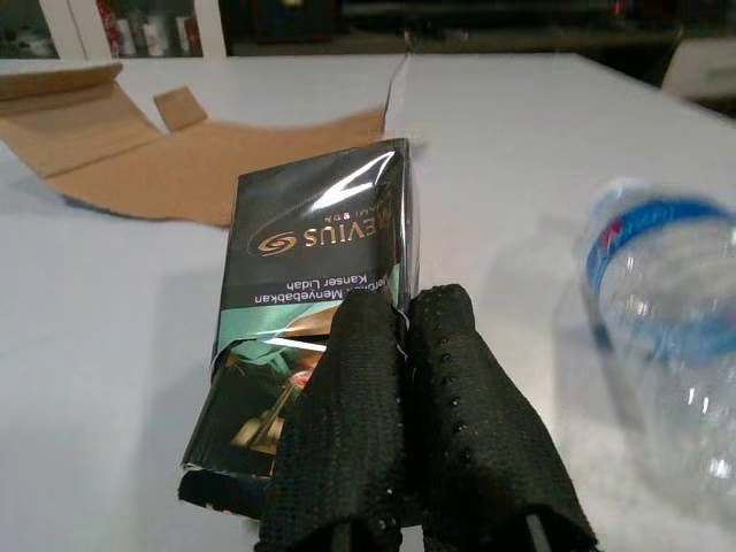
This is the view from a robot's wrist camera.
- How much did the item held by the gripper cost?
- The photo doesn't show its price, so I can't tell.
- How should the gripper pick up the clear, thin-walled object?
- Grip it gently to avoid crushing it
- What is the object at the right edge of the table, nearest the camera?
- A clear plastic bottle
- dist the dark cigarette pack @ (316, 289) to the surface at (191, 131)? Answer in centimeters.
- About 29.3cm
- How far does the camera sit from the dark cigarette pack @ (316, 289)? Answer in centimeters.
- About 11.8cm
